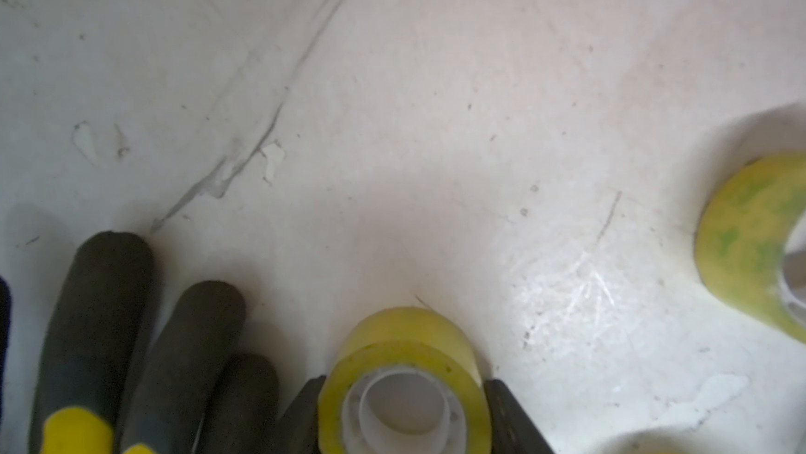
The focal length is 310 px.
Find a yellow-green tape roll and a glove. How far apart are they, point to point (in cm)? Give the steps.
Yellow-green tape roll: at (778, 235), depth ≈ 6.8 cm
Glove: at (198, 383), depth ≈ 8.0 cm
Difference across the image ≈ 14.0 cm
Depth difference = 8.0 − 6.8 = 1.2 cm
Total distance = √(difference across the image² + depth difference²) = √(14.0² + 1.2²) = 14.1 cm
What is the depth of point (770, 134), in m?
0.079
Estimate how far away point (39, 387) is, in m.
0.079
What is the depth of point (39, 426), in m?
0.079
